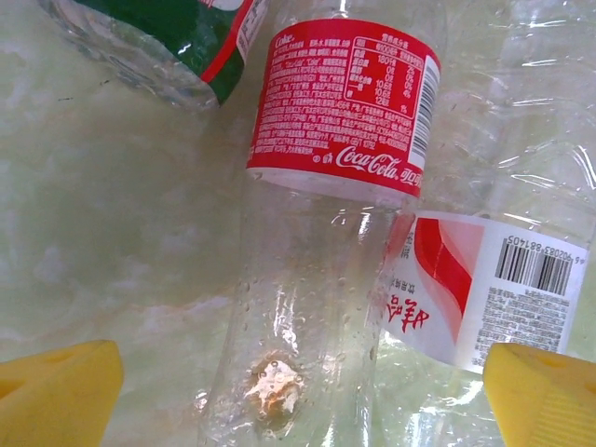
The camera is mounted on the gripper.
> Between the crushed barcode-label bottle near (485, 289) and the green-labelled bottle near (177, 37), which lies closer to the gripper fingers?
the crushed barcode-label bottle
